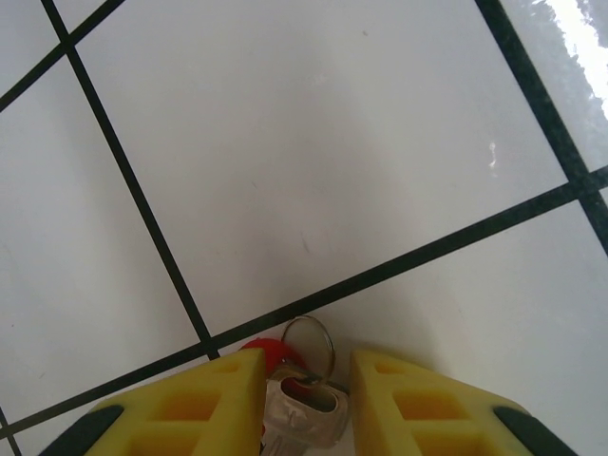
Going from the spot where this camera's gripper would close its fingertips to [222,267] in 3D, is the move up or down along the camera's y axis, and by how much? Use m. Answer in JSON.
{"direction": "up", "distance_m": 0.024}

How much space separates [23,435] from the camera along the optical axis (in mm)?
139

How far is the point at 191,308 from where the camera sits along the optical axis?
10.9 cm

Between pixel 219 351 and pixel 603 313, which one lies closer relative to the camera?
pixel 603 313

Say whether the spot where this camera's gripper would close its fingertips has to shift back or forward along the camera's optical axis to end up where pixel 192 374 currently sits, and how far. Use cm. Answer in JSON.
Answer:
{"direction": "back", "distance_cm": 1.7}

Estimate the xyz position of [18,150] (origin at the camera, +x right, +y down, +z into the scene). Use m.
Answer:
(-0.094, -0.026, 0.123)

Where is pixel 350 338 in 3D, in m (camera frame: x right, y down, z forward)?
(0.012, 0.028, 0.095)

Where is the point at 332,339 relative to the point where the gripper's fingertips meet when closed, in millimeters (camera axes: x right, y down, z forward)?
(7, -6, 3)

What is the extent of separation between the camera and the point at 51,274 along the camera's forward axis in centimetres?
12.5

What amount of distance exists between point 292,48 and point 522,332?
85 mm

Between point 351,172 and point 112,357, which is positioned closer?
point 351,172

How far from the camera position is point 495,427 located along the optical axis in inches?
2.29

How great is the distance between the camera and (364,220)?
0.09 metres

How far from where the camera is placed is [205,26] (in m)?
0.10

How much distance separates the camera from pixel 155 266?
0.11 m

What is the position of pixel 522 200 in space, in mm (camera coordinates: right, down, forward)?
(47, -6, 80)

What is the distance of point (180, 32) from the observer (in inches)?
3.93

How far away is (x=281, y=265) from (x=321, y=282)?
1.1 centimetres

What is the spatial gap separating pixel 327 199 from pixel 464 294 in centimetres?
3.9

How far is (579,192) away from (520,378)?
43 millimetres

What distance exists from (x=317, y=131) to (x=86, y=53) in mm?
76

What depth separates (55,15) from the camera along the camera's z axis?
0.368 ft

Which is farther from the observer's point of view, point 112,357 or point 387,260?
point 112,357

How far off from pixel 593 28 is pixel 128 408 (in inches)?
4.39

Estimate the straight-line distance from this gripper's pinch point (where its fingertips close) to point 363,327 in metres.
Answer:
0.02
